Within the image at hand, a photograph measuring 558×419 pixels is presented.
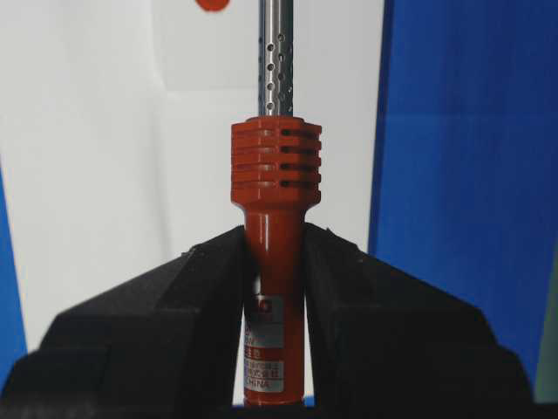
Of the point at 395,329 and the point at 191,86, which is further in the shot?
the point at 191,86

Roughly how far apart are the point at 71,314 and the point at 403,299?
1.95 inches

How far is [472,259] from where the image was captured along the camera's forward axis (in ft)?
1.332

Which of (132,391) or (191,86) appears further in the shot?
(191,86)

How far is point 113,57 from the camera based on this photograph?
0.322m

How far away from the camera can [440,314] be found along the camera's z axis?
0.081 metres

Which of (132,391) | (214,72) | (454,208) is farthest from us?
(454,208)

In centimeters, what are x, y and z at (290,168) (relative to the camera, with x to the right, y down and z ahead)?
(0.4, -1.3, 14.6)

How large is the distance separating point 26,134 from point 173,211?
0.314ft

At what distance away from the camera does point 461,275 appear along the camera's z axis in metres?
0.409

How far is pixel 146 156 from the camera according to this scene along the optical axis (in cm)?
34.2

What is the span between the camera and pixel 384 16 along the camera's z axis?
34.1cm

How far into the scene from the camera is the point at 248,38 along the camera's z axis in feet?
1.047

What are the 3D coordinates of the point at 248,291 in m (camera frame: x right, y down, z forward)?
(-0.007, 0.019, 0.150)

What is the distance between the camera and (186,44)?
319mm

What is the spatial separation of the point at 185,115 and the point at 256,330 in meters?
0.216

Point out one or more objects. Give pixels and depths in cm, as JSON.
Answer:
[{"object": "soldering iron", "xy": [274, 197], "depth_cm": 14.2}]

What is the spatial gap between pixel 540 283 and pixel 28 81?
0.375 metres
